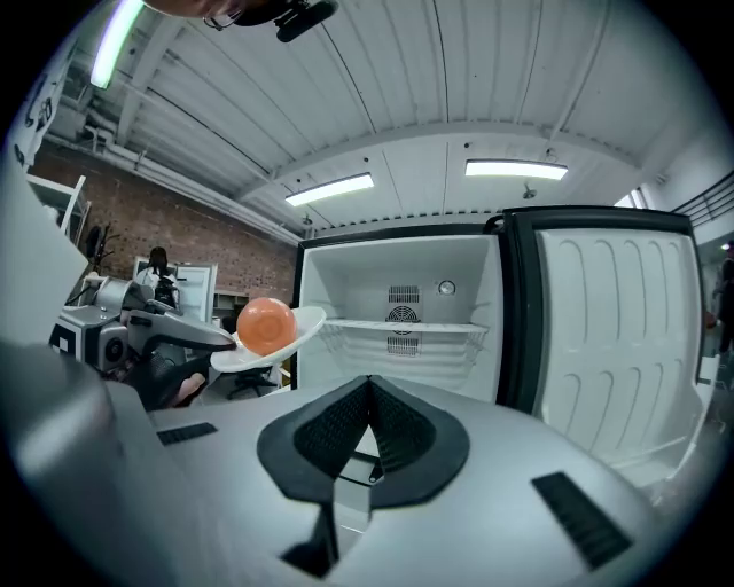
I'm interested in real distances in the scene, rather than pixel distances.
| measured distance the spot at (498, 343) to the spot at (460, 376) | 23.6 cm |
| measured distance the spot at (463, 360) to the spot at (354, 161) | 229.1 cm |
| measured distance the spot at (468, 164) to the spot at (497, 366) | 189.6 cm |
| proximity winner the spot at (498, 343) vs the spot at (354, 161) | The spot at (498, 343) |
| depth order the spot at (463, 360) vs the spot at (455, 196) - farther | The spot at (455, 196) |
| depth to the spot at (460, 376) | 40.1 cm |
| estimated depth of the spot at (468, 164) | 132.0 cm |
